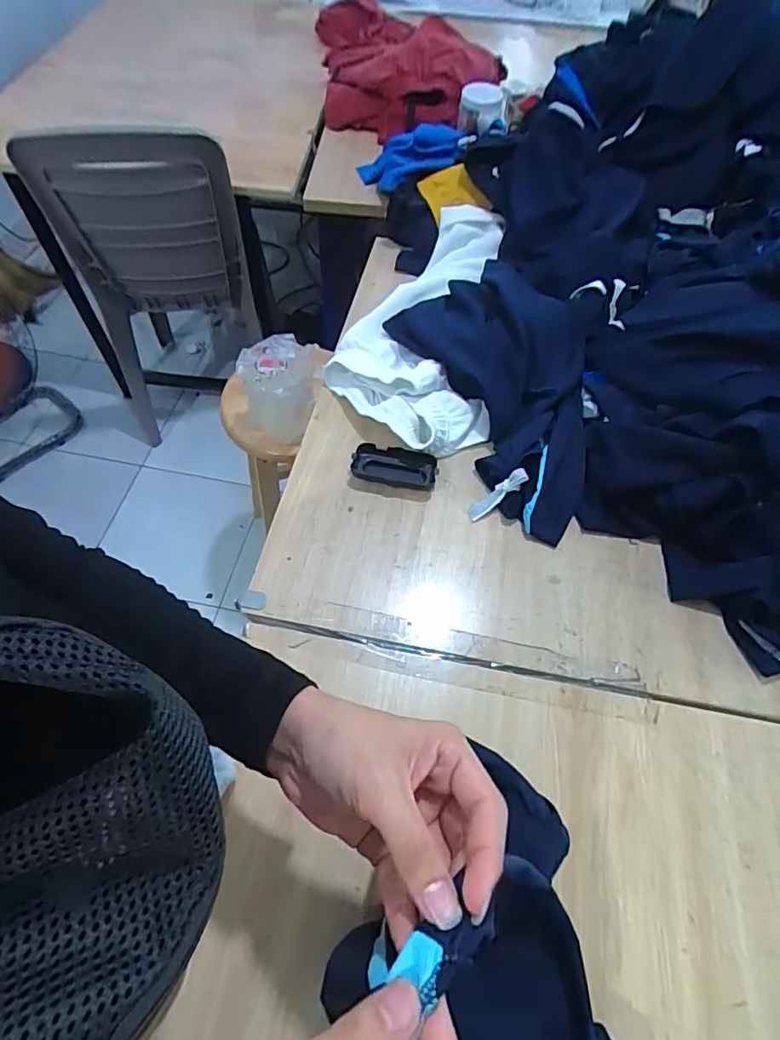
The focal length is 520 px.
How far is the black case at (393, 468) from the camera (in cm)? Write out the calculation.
Opposite edges: (351, 461), (436, 474)
Physical span ≈ 11.6 cm
Span in pixels = √((436 - 351)² + (474 - 461)²) = 86 px
Depth = focal length × physical span / span in pixels = 520 × 11.6 / 86 = 70.1 cm
